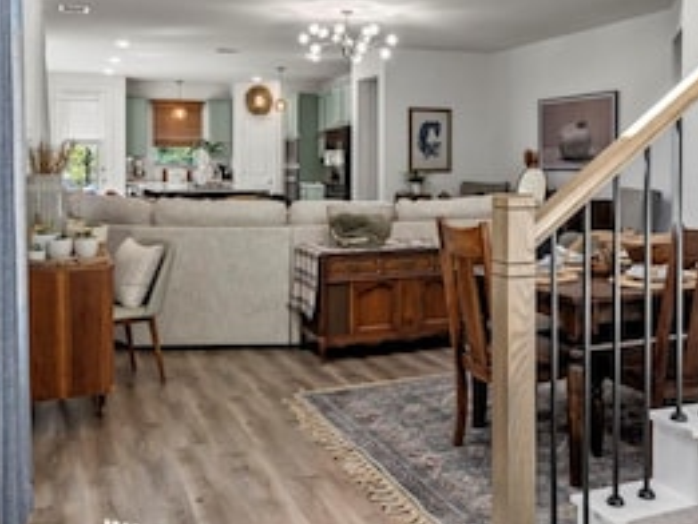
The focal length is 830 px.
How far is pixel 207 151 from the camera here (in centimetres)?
1299

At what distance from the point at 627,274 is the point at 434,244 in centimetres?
214

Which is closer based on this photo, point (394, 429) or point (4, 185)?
point (4, 185)

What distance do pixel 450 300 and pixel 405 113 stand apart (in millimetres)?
5291

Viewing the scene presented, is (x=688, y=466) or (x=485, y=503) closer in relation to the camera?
(x=688, y=466)

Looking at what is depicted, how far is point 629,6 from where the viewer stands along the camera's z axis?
6100mm

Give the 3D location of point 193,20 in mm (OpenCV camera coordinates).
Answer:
(-1296, -2060, 6998)

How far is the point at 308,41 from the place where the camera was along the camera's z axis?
22.7ft

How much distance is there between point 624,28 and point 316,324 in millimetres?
3756

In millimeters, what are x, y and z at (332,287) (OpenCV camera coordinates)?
(-87, 150, 5310)

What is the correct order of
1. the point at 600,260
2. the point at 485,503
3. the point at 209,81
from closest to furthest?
the point at 485,503, the point at 600,260, the point at 209,81

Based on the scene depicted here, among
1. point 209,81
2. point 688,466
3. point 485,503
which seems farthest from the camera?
point 209,81

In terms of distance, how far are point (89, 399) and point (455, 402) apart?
199 centimetres

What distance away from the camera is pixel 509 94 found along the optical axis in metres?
8.67

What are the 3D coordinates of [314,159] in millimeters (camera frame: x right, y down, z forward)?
(-492, -1567, 12413)

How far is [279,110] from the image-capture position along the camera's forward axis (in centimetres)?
1233

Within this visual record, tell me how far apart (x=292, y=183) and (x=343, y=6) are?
20.1 ft

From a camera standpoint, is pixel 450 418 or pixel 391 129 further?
pixel 391 129

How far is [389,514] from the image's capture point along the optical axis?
3.06 metres

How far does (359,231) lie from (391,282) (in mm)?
397

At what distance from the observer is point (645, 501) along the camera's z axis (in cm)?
218

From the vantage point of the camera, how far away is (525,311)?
1979 millimetres

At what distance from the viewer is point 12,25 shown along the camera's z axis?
2714mm
